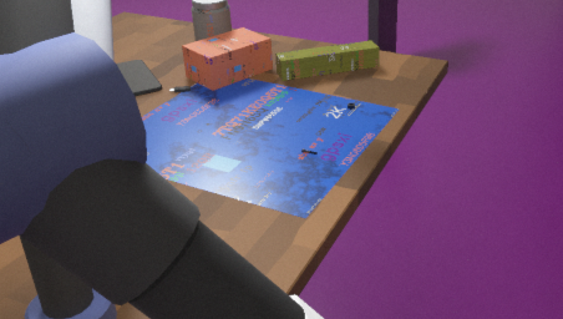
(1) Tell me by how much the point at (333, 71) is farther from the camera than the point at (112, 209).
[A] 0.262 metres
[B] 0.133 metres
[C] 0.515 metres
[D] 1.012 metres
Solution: D
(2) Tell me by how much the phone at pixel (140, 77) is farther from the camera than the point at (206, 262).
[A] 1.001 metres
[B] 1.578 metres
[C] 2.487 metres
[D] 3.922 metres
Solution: A
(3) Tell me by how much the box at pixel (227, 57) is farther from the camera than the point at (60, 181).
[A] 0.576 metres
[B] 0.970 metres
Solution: B
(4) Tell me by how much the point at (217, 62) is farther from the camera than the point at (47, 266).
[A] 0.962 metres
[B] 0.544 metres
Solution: B
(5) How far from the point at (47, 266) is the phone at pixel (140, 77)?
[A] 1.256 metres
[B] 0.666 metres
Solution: B
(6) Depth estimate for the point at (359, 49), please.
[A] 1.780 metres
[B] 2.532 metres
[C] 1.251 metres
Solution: C
